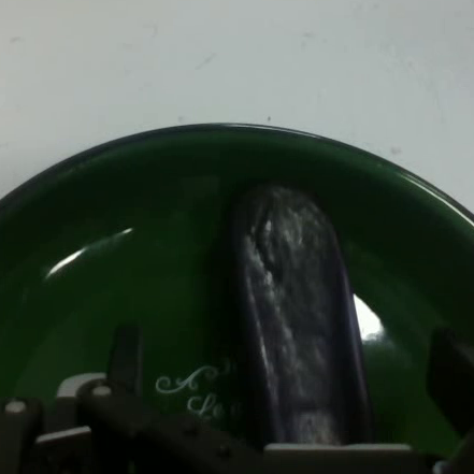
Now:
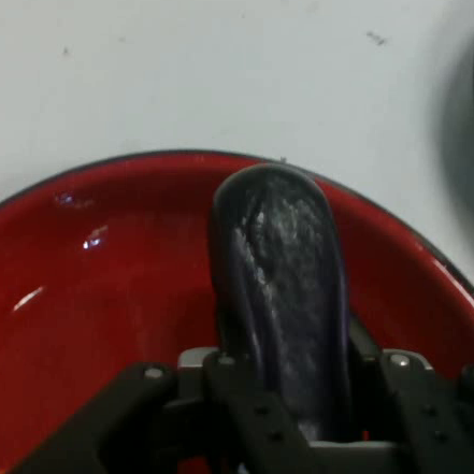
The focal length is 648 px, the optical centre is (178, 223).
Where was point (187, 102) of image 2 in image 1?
out of view
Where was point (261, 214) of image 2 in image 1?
moved
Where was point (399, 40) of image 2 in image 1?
out of view
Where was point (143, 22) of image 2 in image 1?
out of view
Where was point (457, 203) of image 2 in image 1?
out of view
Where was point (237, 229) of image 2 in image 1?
moved
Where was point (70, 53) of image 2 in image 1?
out of view
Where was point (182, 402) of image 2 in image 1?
moved
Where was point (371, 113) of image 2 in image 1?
out of view
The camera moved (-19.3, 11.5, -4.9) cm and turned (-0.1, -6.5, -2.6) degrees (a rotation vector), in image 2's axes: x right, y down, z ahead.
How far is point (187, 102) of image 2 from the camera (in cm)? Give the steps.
In image 1: out of view, so can't triangulate
Estimated depth ≈ 30.7 cm
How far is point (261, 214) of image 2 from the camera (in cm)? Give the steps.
In image 1: it moved, so can't triangulate
Estimated depth ≈ 16.5 cm
